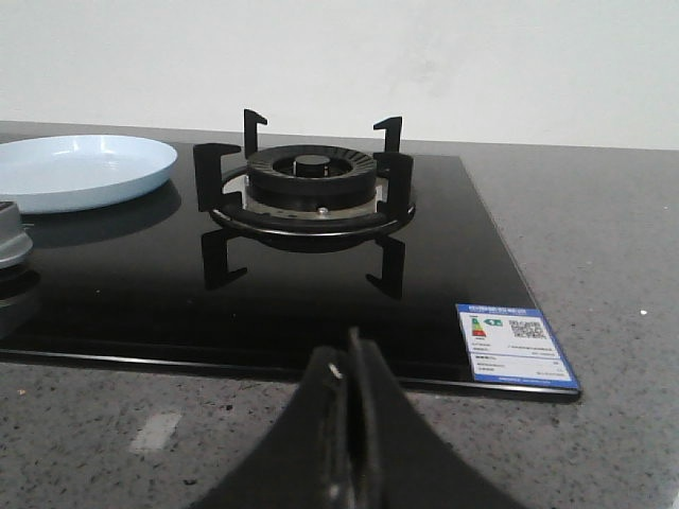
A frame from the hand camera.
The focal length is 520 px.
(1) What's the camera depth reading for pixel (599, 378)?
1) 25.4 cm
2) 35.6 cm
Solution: 1
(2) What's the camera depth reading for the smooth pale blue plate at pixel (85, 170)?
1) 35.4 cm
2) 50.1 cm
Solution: 2
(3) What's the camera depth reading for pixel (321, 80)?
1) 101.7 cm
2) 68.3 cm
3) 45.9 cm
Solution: 2
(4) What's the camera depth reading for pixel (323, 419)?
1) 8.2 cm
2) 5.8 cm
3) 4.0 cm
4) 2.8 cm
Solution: 1
